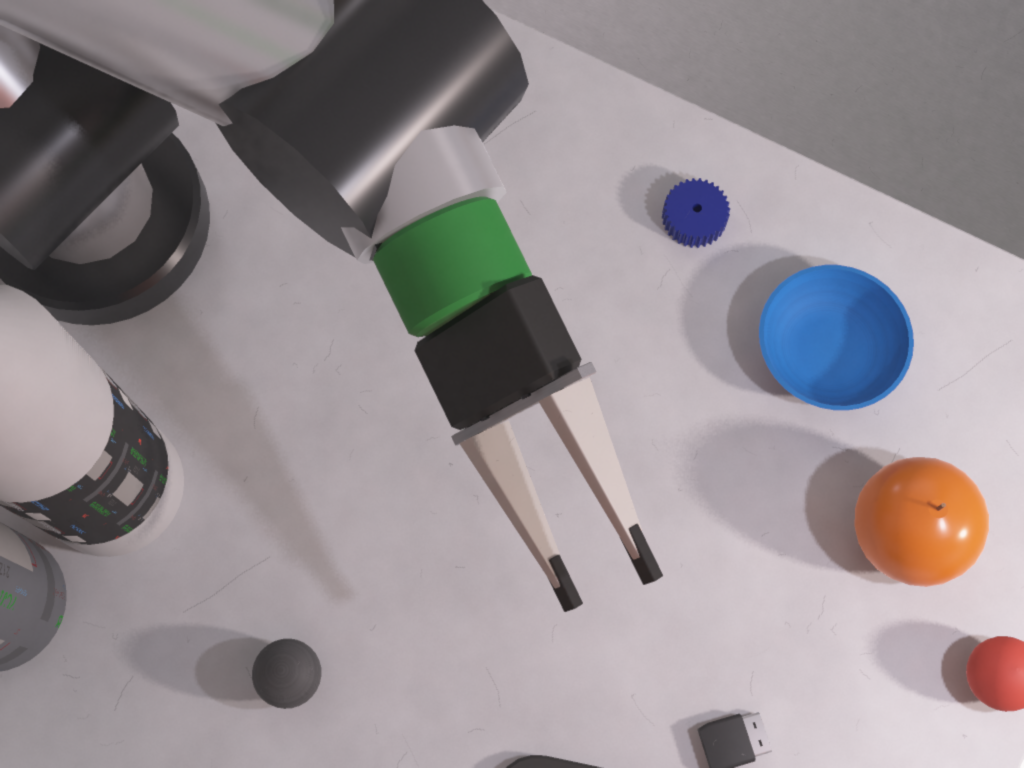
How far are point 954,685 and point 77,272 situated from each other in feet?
1.93

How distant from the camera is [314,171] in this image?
63.7 centimetres

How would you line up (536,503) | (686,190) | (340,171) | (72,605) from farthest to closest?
(686,190), (72,605), (536,503), (340,171)

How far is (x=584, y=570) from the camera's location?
83.0cm

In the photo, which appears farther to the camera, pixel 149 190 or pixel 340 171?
pixel 149 190

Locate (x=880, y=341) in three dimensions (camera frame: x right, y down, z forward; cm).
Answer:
(23.2, -2.7, 86.4)

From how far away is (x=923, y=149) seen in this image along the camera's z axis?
1711 millimetres

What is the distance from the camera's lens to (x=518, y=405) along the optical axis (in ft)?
2.23

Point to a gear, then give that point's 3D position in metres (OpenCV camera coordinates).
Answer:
[695, 213], at (0.118, -0.110, 0.882)

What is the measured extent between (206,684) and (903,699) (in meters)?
0.41

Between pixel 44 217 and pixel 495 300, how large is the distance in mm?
262

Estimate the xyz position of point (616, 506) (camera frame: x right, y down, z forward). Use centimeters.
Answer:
(5.0, 5.8, 65.4)

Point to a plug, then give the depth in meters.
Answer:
(734, 740), 0.791 meters

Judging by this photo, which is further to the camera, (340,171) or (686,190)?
(686,190)

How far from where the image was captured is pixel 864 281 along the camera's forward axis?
0.86m

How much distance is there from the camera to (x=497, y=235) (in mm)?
668

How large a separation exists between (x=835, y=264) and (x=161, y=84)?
448 millimetres

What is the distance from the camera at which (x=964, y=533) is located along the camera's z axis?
77.0cm

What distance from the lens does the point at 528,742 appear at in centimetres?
80.0
